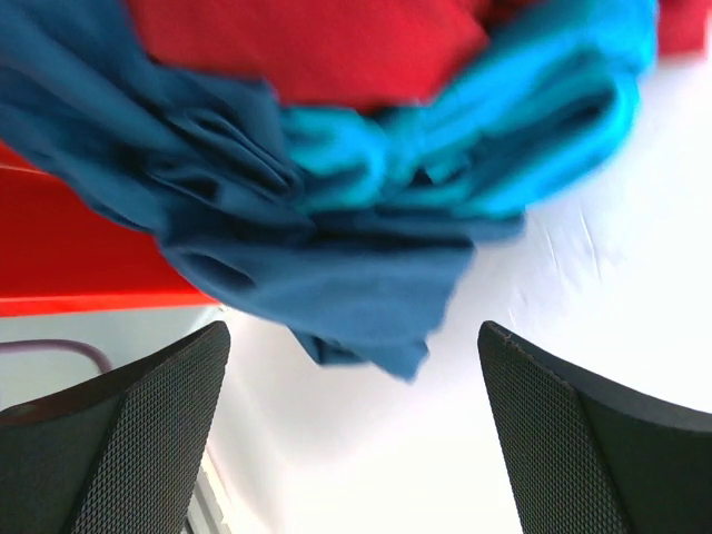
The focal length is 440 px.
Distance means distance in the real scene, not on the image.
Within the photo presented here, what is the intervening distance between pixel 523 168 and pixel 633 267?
0.425 feet

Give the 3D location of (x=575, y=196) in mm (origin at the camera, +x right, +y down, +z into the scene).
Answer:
(139, -48, 274)

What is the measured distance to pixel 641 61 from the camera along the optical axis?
0.173 metres

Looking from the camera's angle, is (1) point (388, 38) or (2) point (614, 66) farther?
(2) point (614, 66)

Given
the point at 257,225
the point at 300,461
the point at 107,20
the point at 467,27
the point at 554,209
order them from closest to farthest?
1. the point at 107,20
2. the point at 467,27
3. the point at 257,225
4. the point at 554,209
5. the point at 300,461

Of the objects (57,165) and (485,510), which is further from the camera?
(485,510)

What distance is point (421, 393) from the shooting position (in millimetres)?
333

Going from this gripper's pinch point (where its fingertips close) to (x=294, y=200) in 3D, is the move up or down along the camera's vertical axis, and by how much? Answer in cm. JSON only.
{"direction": "up", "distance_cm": 4.9}

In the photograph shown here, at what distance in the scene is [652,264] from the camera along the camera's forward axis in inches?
9.94

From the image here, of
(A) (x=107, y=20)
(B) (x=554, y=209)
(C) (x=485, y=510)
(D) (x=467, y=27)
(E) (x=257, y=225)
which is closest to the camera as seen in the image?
(A) (x=107, y=20)

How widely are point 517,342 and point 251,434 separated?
1.256 ft

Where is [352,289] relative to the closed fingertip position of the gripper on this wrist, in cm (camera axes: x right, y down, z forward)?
(0.0, -1.2, 3.4)

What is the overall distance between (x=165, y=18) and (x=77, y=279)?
0.416ft

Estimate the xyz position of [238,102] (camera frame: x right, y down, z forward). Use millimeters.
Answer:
(-40, -57, 147)

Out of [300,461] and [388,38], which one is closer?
[388,38]

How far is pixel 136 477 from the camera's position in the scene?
8.6 centimetres

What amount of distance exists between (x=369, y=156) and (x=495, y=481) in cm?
24.9

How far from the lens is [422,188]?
198mm

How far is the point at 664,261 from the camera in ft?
0.817

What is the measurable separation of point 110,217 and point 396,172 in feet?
0.406

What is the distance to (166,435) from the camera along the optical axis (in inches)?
3.92

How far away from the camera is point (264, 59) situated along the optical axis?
138 millimetres

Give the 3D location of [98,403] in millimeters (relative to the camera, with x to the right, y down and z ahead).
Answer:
(-46, 24, 78)

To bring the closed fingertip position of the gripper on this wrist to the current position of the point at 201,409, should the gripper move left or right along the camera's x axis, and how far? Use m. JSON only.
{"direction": "left", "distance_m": 0.042}

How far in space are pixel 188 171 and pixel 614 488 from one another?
0.523 ft

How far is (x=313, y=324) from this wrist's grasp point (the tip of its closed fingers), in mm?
46

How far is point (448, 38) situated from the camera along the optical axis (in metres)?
0.153
